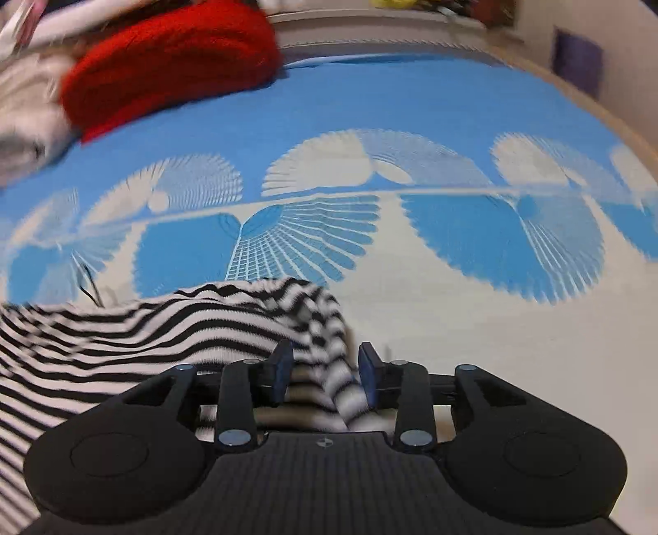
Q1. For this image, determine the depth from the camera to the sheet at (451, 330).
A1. 21.0 centimetres

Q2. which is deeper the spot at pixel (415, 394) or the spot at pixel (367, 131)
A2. the spot at pixel (367, 131)

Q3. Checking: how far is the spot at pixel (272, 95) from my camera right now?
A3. 53.6 centimetres

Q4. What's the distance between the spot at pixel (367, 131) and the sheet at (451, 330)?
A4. 31.1 centimetres

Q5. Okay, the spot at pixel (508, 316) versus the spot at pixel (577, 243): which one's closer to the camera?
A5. the spot at pixel (508, 316)

